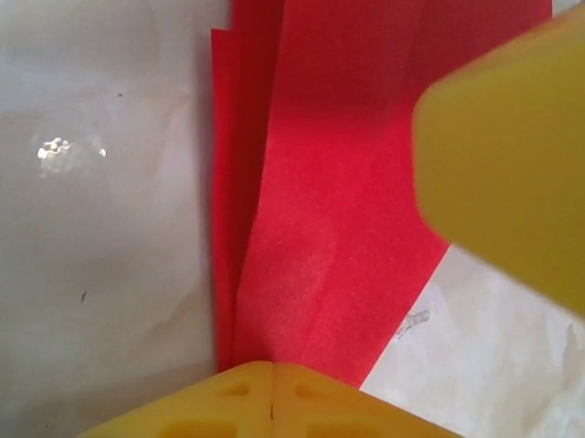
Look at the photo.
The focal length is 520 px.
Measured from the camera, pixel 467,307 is 0.13 m away.
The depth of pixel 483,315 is 0.13 m.
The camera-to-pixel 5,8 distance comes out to 0.07 m.
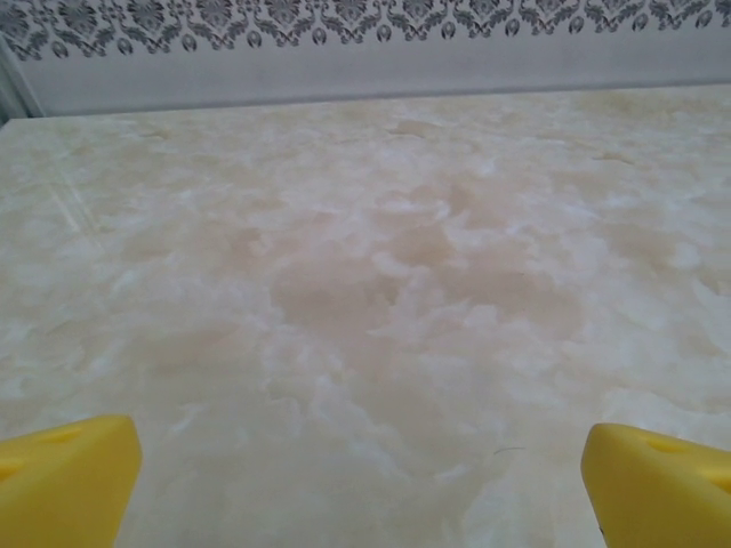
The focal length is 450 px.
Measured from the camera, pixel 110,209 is 0.31 m away.
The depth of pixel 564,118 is 0.38 m.
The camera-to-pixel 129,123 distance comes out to 0.40 m.
